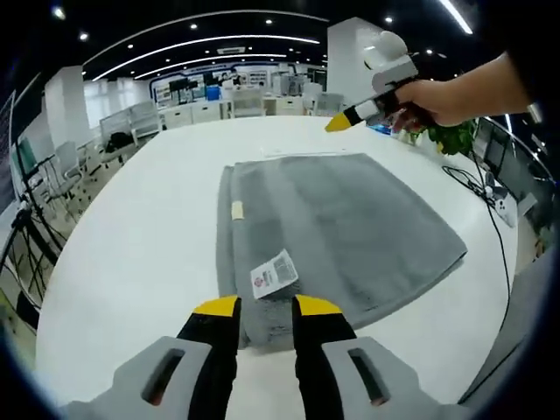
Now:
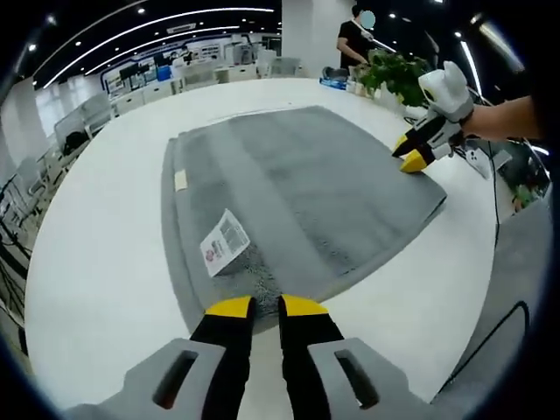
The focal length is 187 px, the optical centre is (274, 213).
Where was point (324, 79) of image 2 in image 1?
[370, 122]
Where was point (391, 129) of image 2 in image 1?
[428, 180]
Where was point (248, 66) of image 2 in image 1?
[295, 99]
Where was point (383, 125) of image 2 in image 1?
[422, 177]
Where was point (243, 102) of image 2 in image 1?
[296, 141]
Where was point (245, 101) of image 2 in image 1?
[297, 140]
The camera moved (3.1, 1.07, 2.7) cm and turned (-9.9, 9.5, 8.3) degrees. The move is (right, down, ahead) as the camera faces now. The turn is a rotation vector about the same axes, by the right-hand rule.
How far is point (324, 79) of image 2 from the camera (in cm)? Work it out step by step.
In image 1: (370, 122)
Lens distortion: too large to triangulate
Depth ~ 80.5 cm
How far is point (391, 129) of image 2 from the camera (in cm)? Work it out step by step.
In image 1: (428, 180)
Lens distortion: too large to triangulate
Depth ~ 39.9 cm
